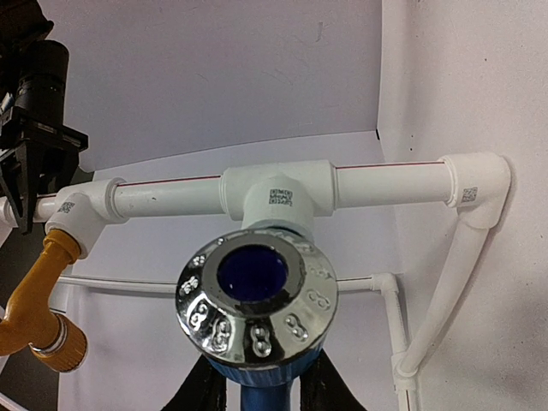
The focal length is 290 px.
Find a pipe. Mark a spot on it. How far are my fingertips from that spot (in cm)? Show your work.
Where the fingertips would meet: at (267, 347), depth ≈ 9.4 cm
Pipe: at (383, 184), depth ≈ 14.9 cm
Forward = object depth - fingertip depth = 14.9 - 9.4 = 5.5 cm
Right of the fingertips ≈ 6.2 cm
Down from the fingertips ≈ -6.0 cm
Distance = √(forward² + right² + down²) = √(5.5² + 6.2² + (-6.0)²) = 10.2 cm
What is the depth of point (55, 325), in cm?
13.6
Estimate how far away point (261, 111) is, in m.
0.664
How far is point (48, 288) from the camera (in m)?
0.138
